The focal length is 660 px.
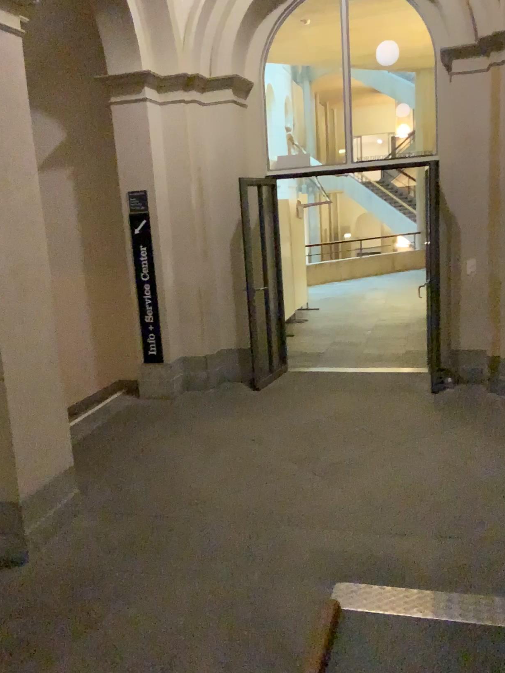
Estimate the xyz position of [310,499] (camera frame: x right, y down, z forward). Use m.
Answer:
(0.37, 1.03, 4.16)

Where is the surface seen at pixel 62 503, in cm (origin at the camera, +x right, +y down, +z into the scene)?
(-119, 105, 413)

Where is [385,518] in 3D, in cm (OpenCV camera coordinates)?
(77, 106, 385)

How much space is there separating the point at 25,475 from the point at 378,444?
2.57 metres

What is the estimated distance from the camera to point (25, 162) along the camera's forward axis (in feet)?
11.8

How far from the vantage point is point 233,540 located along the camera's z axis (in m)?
3.71

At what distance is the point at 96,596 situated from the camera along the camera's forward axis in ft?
10.6

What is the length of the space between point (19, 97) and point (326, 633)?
10.0 ft

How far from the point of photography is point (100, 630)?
9.77ft

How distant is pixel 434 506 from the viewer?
3954 millimetres

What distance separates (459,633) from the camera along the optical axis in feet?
9.08

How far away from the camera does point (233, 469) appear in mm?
4687

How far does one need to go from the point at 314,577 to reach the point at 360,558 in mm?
285

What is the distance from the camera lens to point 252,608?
308 centimetres

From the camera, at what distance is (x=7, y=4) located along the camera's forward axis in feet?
11.4
